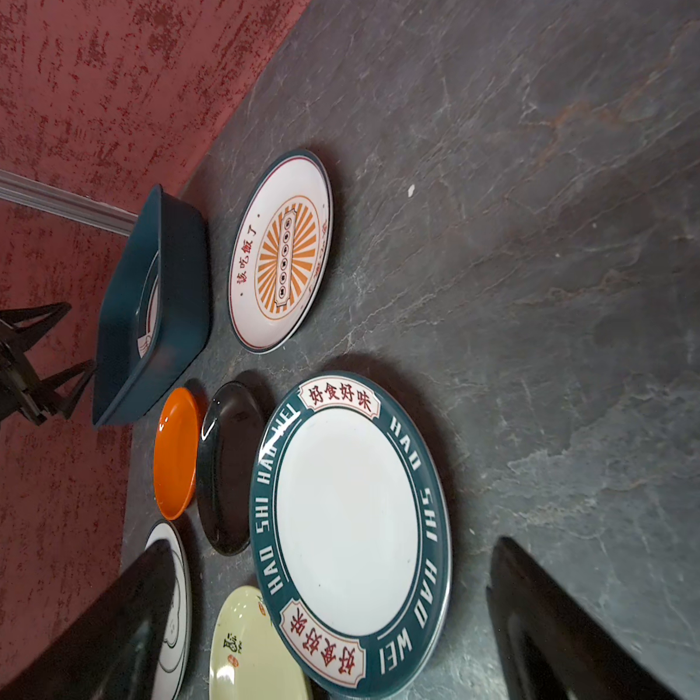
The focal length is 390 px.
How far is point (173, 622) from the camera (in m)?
0.450
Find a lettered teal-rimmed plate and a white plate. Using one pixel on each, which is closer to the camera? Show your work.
Lettered teal-rimmed plate: pixel (350, 521), depth ~ 26.6 cm
White plate: pixel (280, 251), depth ~ 38.8 cm
Compare the depths: 26.6 < 38.8
Answer: lettered teal-rimmed plate
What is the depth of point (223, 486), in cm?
39.8
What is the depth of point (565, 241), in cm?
18.7
